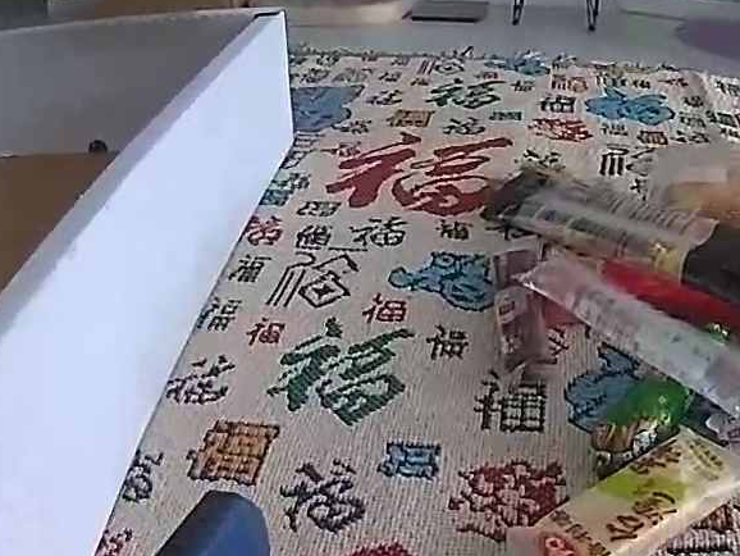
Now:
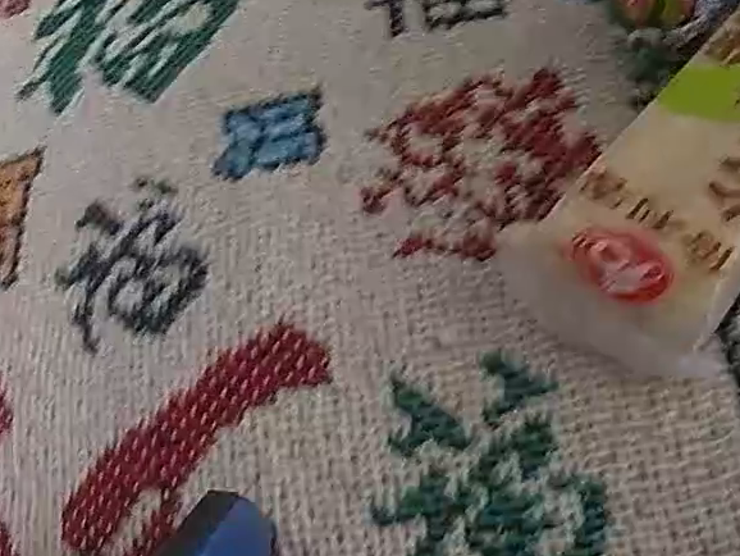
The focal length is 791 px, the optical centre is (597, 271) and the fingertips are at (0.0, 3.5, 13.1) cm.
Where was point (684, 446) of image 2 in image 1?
out of view
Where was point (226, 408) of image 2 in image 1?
out of view
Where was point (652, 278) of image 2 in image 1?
out of view
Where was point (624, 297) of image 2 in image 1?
out of view
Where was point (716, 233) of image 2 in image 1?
[604, 545]
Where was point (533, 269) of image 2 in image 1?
[519, 546]
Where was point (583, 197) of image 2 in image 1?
[549, 519]
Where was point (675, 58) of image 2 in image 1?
[615, 467]
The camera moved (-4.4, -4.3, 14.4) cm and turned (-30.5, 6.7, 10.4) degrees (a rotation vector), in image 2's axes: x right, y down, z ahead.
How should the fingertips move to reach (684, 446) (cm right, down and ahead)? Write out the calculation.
Same point in image 1: out of view, so can't triangulate
Estimated depth ≈ 12.5 cm
Right of the camera = (x - centre x) × depth / focal length = (684 - 597) × 12.5 / 791 = 1.4 cm
Down from the camera = (y - centre y) × depth / focal length = (446 - 271) × 12.5 / 791 = 2.8 cm
Offset = (right, down, depth) - fingertips = (1.4, 2.8, 12.5) - (0.0, 3.5, 13.1) = (1.4, -0.7, -0.6) cm
Would closing now pinch that exact spot? yes
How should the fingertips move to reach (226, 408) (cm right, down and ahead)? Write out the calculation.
Same point in image 1: out of view, so can't triangulate
Estimated depth ≈ 12.2 cm
Right of the camera ≈ -6.3 cm
Down from the camera ≈ 2.3 cm
Offset = (right, down, depth) - fingertips = (-6.3, 2.3, 12.2) - (0.0, 3.5, 13.1) = (-6.3, -1.2, -0.9) cm
Would closing now pinch that exact spot? no
